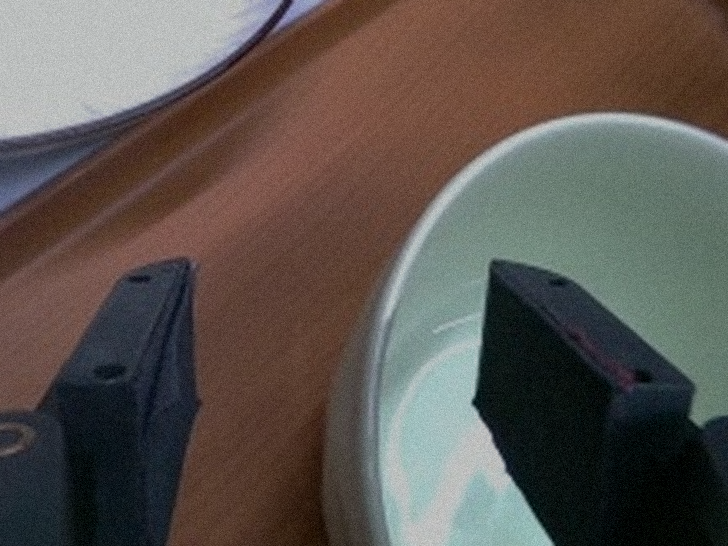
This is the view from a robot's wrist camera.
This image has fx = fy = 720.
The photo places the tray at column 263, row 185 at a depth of 22 cm.
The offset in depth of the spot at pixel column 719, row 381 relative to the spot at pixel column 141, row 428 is 14 cm.
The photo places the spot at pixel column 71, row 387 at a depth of 7 cm.
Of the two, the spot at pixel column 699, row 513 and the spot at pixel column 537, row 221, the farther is the spot at pixel column 537, row 221.
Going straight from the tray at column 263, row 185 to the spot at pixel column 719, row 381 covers 14 cm.
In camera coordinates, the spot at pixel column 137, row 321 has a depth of 8 cm.
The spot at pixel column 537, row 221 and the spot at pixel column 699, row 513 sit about 13 cm from each other.
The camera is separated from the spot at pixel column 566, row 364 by 9 cm.
